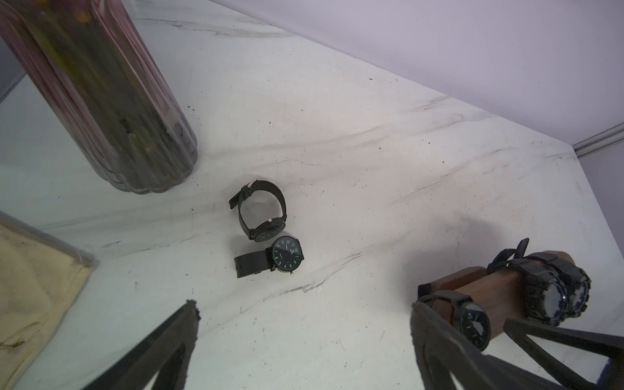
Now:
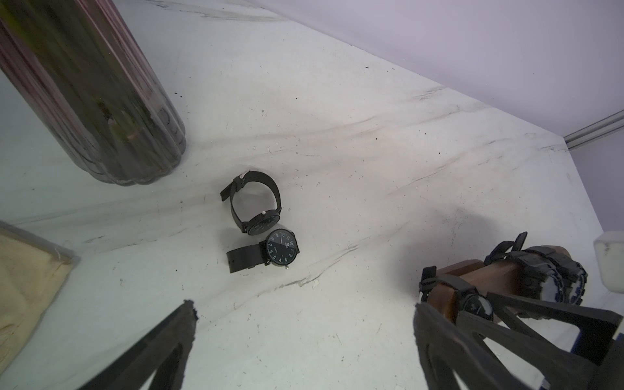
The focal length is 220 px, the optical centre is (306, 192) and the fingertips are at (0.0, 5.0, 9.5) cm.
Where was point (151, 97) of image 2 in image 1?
[167, 113]
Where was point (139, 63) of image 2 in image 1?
[157, 82]
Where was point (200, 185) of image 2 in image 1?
[210, 193]
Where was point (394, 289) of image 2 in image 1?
[397, 297]
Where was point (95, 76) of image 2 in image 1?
[119, 96]
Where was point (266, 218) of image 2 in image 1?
[271, 225]
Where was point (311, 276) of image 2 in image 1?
[315, 282]
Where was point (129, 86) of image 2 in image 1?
[149, 104]
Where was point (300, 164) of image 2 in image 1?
[305, 173]
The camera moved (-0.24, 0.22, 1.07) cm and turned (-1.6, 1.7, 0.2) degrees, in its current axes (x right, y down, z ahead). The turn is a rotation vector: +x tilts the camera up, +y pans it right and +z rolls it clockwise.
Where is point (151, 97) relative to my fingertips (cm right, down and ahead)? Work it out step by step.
Match in image 1: (167, 113)
Lens distortion: small
With the camera's turn undone = (167, 113) rotated by (1.6, -1.7, -0.2) degrees = (156, 105)
Disparity in y = 105 - 97 = 8 px, too small to triangulate
Estimated depth: about 19.2 cm
Right of the camera: about -13.6 cm
Down from the camera: about -7.8 cm
From the fingertips = (right, down, depth) - fingertips = (-13.6, -7.8, 19.2) - (0.0, 5.0, 9.5) = (-13.6, -12.8, 9.7) cm
Would closing now pinch that exact spot? no
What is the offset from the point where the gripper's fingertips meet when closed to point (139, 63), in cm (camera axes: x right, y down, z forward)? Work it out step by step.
Match in image 1: (157, 82)
Lens distortion: small
With the camera's turn undone = (157, 82) rotated by (1.6, -1.7, -0.2) degrees = (145, 72)
Disparity in y = 72 - 63 = 9 px, too small to triangulate
Estimated depth: about 17.3 cm
Right of the camera: about -13.2 cm
Down from the camera: about -9.5 cm
From the fingertips = (right, down, depth) - fingertips = (-13.2, -9.5, 17.3) - (0.0, 5.0, 9.5) = (-13.2, -14.5, 7.8) cm
Would closing now pinch that exact spot? no
